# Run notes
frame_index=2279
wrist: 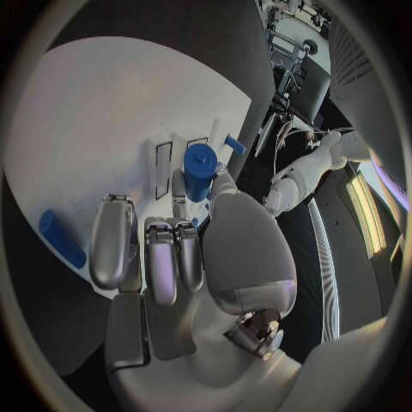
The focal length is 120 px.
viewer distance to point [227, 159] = 31.8 cm
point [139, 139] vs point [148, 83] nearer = Point [148, 83]
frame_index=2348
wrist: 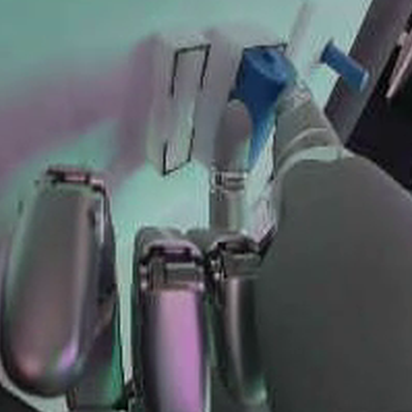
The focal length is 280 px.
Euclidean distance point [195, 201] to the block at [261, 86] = 9.9 cm
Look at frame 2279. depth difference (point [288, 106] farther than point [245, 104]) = 26.1 cm
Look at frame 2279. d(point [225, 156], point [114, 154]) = 25.2 cm
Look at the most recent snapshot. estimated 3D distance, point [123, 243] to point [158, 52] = 9.3 cm
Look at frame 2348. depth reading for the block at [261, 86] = 12.1 cm
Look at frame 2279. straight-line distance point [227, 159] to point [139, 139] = 27.4 cm
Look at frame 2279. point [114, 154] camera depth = 7.0 cm
